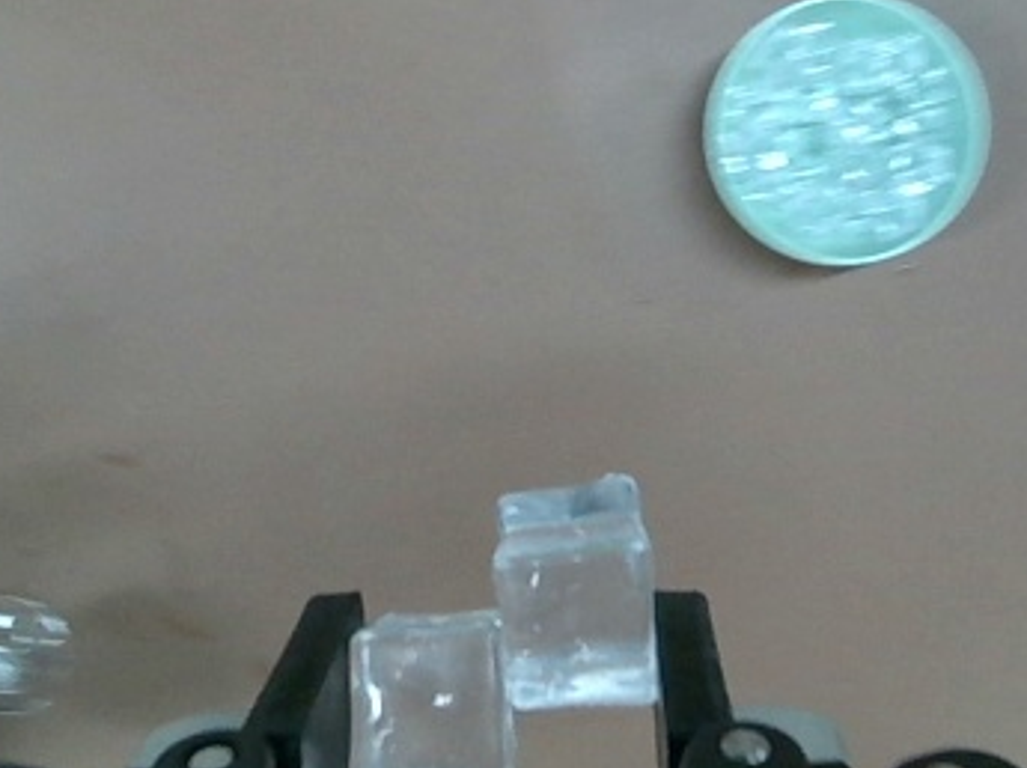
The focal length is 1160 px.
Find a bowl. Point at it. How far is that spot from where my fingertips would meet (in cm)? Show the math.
Where the fingertips would meet: pixel (505, 653), depth ≈ 16.4 cm
Bowl: pixel (849, 132), depth ≈ 59.6 cm
Ahead = object depth − fingertip depth = 59.6 − 16.4 = 43.2 cm
Right of the fingertips ≈ 15.0 cm
Down from the fingertips ≈ -11.2 cm
Straight-line distance = √(ahead² + right² + down²) = √(43.2² + 15.0² + (-11.2)²) = 47.1 cm
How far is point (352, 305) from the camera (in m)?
0.638
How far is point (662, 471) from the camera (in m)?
0.637
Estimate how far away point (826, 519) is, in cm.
63.5
